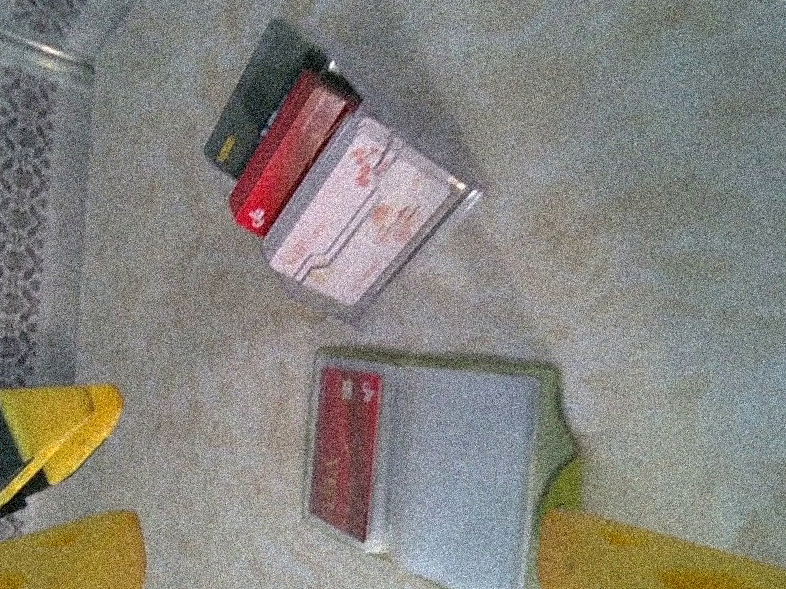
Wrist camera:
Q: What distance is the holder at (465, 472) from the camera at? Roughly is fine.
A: 0.24 m.
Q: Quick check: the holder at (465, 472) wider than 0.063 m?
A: Yep.
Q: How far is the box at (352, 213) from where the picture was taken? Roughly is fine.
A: 0.27 m.
